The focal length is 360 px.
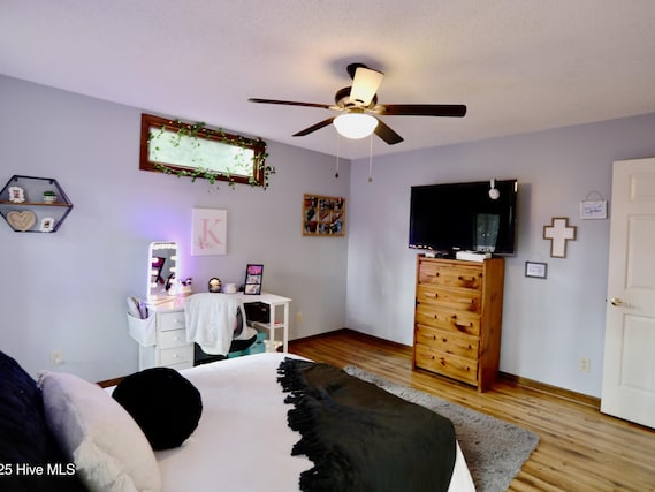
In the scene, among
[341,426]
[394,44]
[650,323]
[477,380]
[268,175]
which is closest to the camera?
[341,426]

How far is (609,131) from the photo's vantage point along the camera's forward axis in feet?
10.00

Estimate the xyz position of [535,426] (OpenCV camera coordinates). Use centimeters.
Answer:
(160, 139, 274)

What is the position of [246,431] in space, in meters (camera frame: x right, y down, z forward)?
(-0.33, 0.77, 1.52)

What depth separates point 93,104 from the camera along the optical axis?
3.09 meters

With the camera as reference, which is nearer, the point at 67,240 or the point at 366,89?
the point at 366,89

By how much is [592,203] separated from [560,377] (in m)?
1.62

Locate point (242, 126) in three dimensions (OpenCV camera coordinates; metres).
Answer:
(-0.85, -1.21, 3.69)

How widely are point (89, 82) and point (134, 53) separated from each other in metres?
0.79

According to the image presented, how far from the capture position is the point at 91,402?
1162mm

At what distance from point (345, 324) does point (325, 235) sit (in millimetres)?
1353

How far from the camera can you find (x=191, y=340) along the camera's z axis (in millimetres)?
3043

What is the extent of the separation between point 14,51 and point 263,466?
2.83 metres

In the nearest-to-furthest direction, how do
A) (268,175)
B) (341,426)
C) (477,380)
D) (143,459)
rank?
(143,459) < (341,426) < (477,380) < (268,175)

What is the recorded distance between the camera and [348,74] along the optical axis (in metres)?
2.38

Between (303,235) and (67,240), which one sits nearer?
(67,240)

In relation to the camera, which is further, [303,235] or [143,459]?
[303,235]

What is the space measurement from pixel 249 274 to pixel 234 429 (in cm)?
254

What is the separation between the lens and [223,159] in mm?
3909

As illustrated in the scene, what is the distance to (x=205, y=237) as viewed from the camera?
12.4 feet

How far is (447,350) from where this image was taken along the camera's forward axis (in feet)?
11.8

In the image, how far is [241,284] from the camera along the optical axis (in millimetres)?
4142

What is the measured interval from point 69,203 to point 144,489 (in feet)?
8.73
